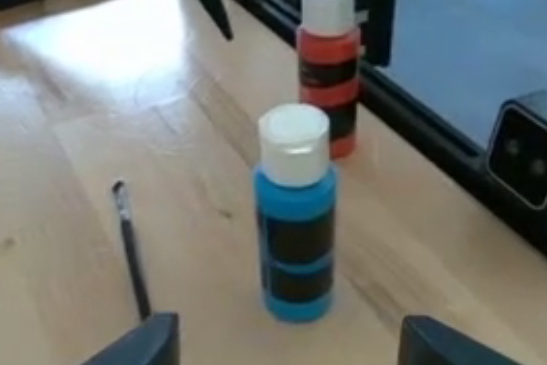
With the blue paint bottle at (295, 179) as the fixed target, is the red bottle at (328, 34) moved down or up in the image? Down
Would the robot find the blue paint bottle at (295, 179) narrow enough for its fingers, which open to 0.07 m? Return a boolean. True
